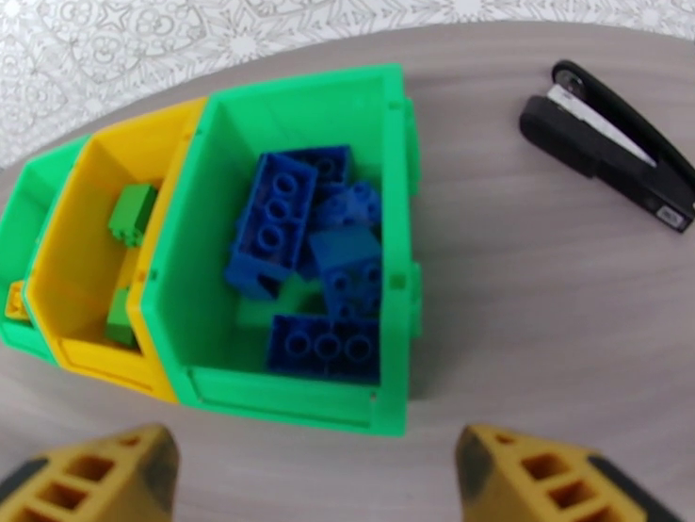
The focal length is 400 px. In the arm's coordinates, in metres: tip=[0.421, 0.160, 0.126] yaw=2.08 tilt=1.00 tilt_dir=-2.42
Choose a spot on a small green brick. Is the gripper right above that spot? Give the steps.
Small green brick: pixel (129, 220)
Going straight down, the gripper lands at: (396, 446)
Offset right in the picture ~ -0.175 m
Offset up in the picture ~ 0.149 m
Picture right, in the arm's axes = (cos(yaw), sin(yaw)) = (cos(2.08), sin(2.08)) = (-0.487, 0.873)
Picture up, in the arm's axes = (-sin(yaw), cos(yaw)) = (-0.873, -0.487)
Move = offset right * picture right + offset up * picture up = -0.175 * (-0.487, 0.873) + 0.149 * (-0.873, -0.487) = (-0.045, -0.225) m
New position = tip + move = (0.421, 0.160) + (-0.045, -0.225) = (0.376, -0.065) m
Length of the move = sqrt((-0.045)**2 + (-0.225)**2) = 0.229 m
Lined up (within 0.02 m)? 0.229 >= 0.02, so no
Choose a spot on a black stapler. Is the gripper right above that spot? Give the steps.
Black stapler: pixel (581, 122)
Going straight down, the gripper lands at: (396, 446)
Offset right in the picture ~ 0.146 m
Offset up in the picture ~ 0.167 m
Picture right, in the arm's axes = (cos(yaw), sin(yaw)) = (cos(2.08), sin(2.08)) = (-0.487, 0.873)
Picture up, in the arm's axes = (-sin(yaw), cos(yaw)) = (-0.873, -0.487)
Move = offset right * picture right + offset up * picture up = 0.146 * (-0.487, 0.873) + 0.167 * (-0.873, -0.487) = (-0.217, 0.046) m
New position = tip + move = (0.421, 0.160) + (-0.217, 0.046) = (0.204, 0.206) m
Length of the move = sqrt((-0.217)**2 + 0.046**2) = 0.222 m
Lined up (within 0.02 m)? 0.222 >= 0.02, so no
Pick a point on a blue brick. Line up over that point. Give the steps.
Blue brick: pixel (265, 252)
Going straight down, the gripper lands at: (396, 446)
Offset right in the picture ~ -0.053 m
Offset up in the picture ~ 0.096 m
Picture right, in the arm's axes = (cos(yaw), sin(yaw)) = (cos(2.08), sin(2.08)) = (-0.487, 0.873)
Picture up, in the arm's axes = (-sin(yaw), cos(yaw)) = (-0.873, -0.487)
Move = offset right * picture right + offset up * picture up = -0.053 * (-0.487, 0.873) + 0.096 * (-0.873, -0.487) = (-0.058, -0.093) m
New position = tip + move = (0.421, 0.160) + (-0.058, -0.093) = (0.363, 0.067) m
Length of the move = sqrt((-0.058)**2 + (-0.093)**2) = 0.110 m
Lined up before moving (within 0.02 m)? 0.110 >= 0.02, so no
